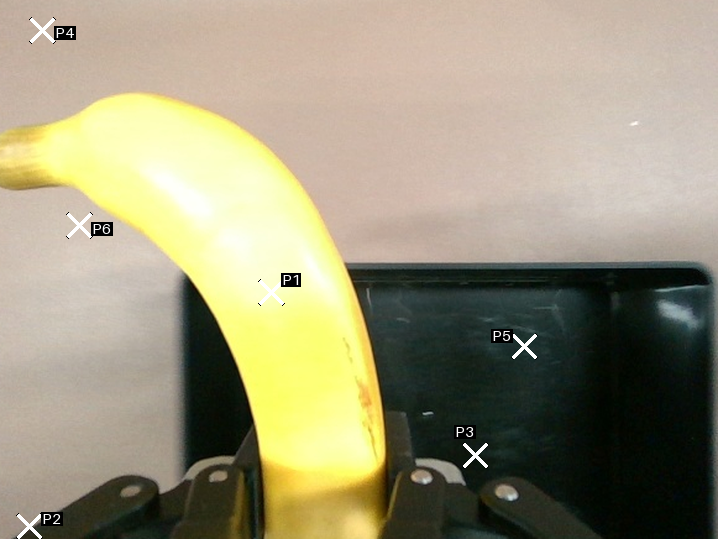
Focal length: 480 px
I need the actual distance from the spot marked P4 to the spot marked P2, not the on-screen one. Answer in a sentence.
Between the spot marked P4 and the spot marked P2, the distance is 16.1 in.

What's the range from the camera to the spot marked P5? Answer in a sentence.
The z-distance from the camera to the spot marked P5 is 14.8 in.

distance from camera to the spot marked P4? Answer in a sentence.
The distance between the camera and the spot marked P4 comes out to 15.6 in.

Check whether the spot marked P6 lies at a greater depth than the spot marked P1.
Yes

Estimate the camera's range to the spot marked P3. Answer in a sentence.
The spot marked P3 appears at a camera distance of 14.8 in.

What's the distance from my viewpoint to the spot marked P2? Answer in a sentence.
The camera is separated from the spot marked P2 by 15.4 in.

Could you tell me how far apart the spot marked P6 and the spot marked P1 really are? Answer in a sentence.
In the real scene, the spot marked P6 and the spot marked P1 are separated by 13.7 in, point to point.

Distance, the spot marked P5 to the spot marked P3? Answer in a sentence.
The 3D distance between the spot marked P5 and the spot marked P3 comes to 3.7 in.

